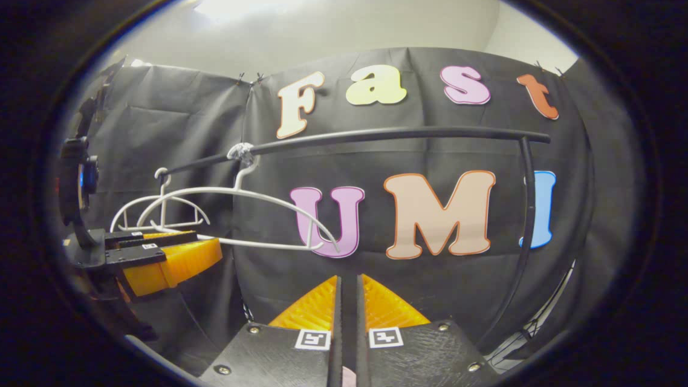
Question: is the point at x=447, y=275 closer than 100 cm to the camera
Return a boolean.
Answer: true

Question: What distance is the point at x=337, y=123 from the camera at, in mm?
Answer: The distance from the camera to the point at x=337, y=123 is 698 mm.

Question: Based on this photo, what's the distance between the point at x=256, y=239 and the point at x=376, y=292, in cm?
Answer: The straight-line distance between the point at x=256, y=239 and the point at x=376, y=292 is 78.0 cm.

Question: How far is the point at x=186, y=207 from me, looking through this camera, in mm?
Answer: The z-distance from the camera to the point at x=186, y=207 is 560 mm.

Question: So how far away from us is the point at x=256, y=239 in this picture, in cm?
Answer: The camera sees the point at x=256, y=239 at a depth of 75.6 cm.

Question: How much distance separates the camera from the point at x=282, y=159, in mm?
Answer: From the lens, the point at x=282, y=159 is about 759 mm away.

